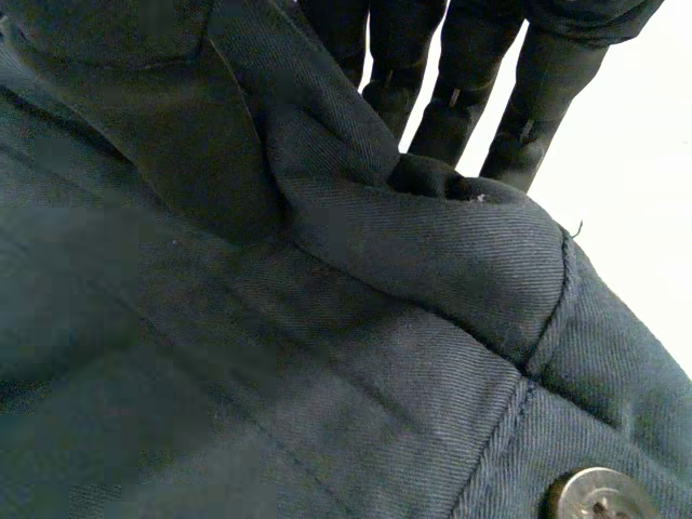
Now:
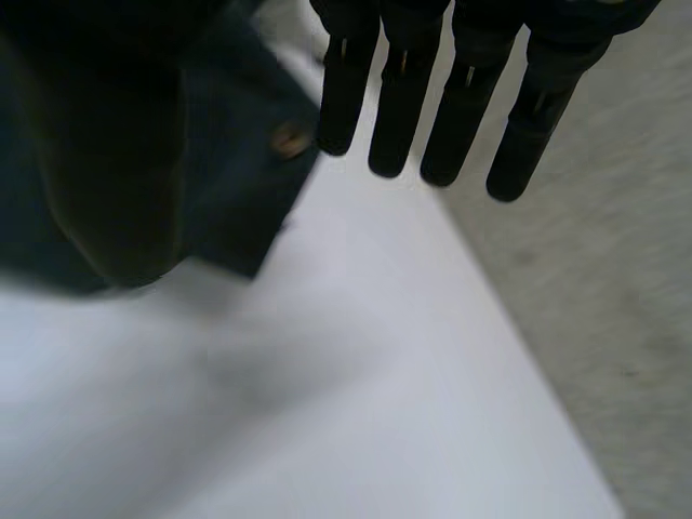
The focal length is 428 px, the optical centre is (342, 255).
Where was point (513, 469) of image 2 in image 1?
out of view
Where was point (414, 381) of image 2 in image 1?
out of view
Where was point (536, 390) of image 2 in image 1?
out of view
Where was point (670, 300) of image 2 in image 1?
out of view
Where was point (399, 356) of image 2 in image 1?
out of view
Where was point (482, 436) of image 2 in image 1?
out of view
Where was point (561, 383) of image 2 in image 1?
out of view
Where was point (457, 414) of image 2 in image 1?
out of view
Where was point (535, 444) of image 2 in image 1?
out of view
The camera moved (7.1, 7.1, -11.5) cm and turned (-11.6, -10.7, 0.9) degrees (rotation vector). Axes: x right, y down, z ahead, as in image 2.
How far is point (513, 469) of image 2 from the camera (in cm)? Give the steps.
Match in image 1: out of view, so can't triangulate
Depth ≈ 49.5 cm
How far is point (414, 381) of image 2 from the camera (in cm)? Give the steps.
Match in image 1: out of view, so can't triangulate
Depth ≈ 47.5 cm
